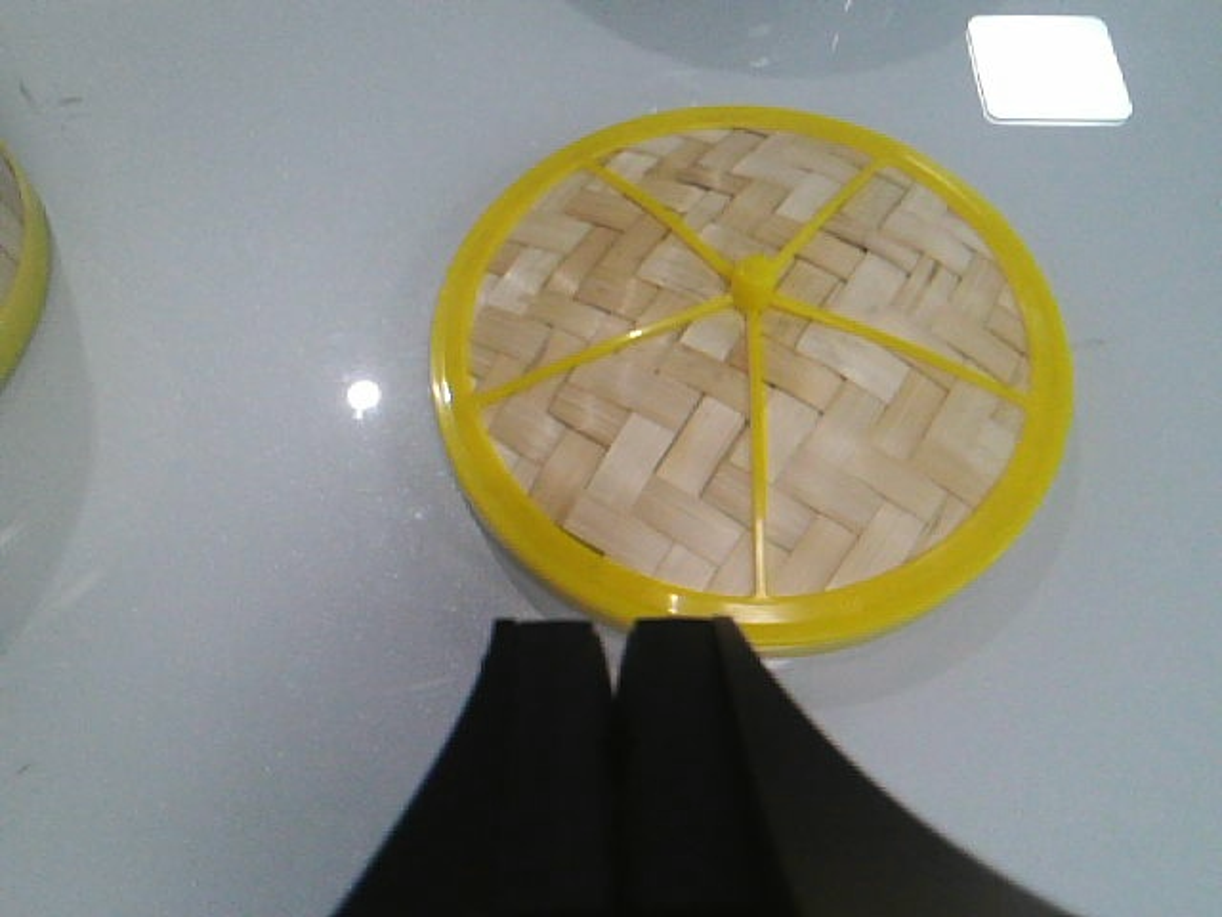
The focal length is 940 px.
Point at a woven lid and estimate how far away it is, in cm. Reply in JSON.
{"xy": [753, 362], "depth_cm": 29.5}
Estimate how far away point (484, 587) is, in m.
0.302
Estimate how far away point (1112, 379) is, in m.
0.338
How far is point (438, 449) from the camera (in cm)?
32.5
